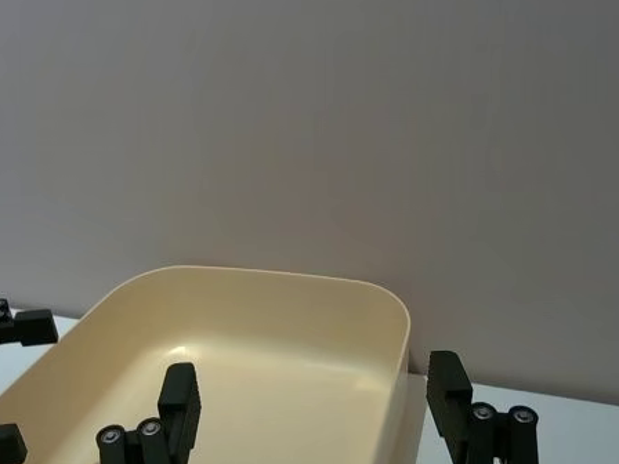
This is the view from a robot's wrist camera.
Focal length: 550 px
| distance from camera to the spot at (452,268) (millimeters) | 381 |
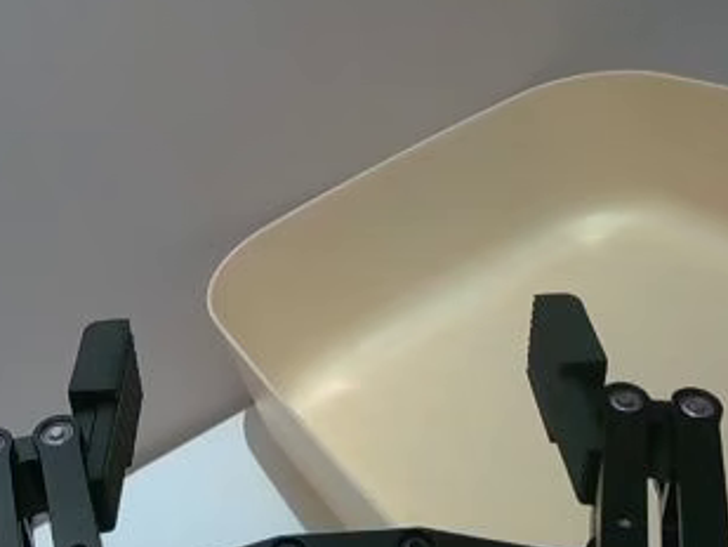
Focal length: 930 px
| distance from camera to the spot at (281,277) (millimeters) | 403 |
